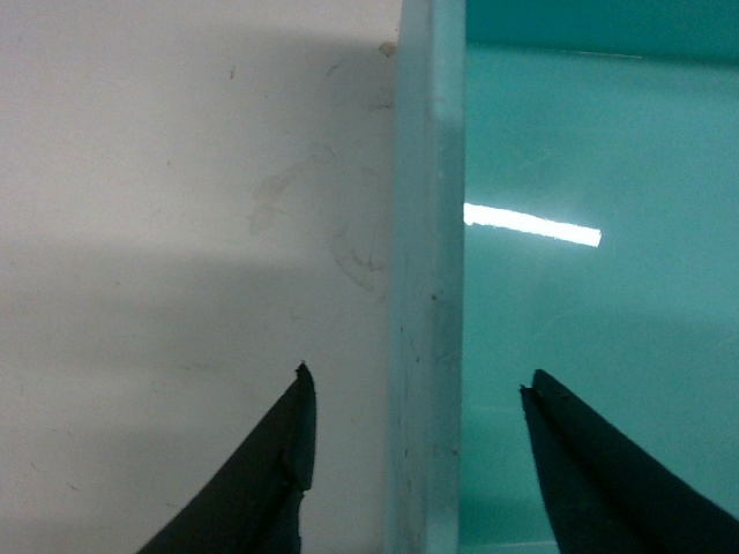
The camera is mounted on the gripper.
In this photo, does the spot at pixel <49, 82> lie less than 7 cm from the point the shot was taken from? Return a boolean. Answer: False
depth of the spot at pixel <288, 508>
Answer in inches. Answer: The range from the camera to the spot at pixel <288, 508> is 3.3 in.
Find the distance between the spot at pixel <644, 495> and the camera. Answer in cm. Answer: Measured from the camera, the spot at pixel <644, 495> is 6.9 cm away.
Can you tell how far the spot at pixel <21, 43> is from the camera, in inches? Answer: The range from the camera to the spot at pixel <21, 43> is 5.7 in.
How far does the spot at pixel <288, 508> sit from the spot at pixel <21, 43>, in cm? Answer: Between the spot at pixel <21, 43> and the spot at pixel <288, 508>, the distance is 16.2 cm.
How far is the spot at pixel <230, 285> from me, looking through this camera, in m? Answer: The spot at pixel <230, 285> sits 0.147 m from the camera.
